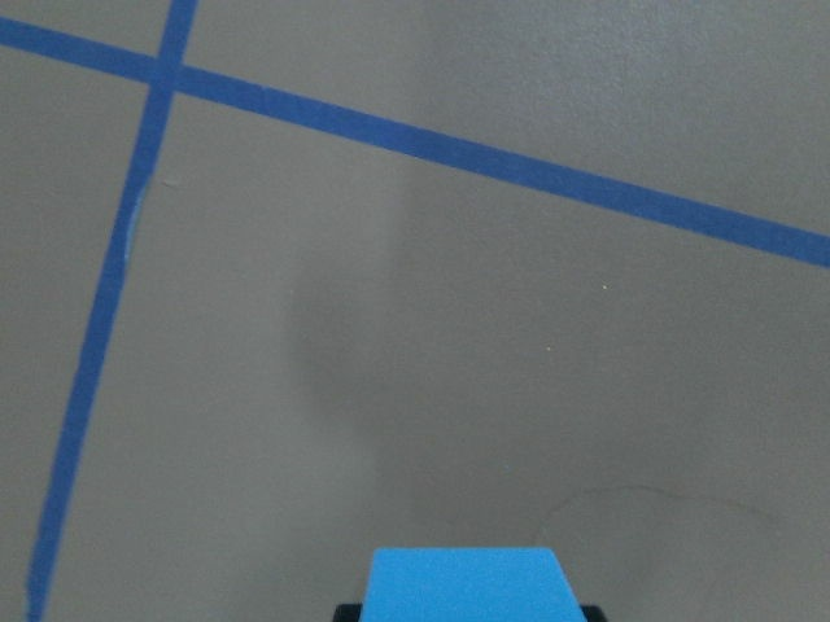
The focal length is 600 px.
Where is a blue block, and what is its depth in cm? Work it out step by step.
Pixel: (416, 583)
Edge pixels: (368, 585), (568, 585)
Size in pixels = 568 − 368 = 200 px
Physical size ≈ 4.7 cm
Distance from the camera = focal length × physical size / size in pixels = 600 × 4.7 / 200 = 14.1 cm
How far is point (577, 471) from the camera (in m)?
0.211
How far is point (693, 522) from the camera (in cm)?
20.8
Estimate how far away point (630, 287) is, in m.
0.209
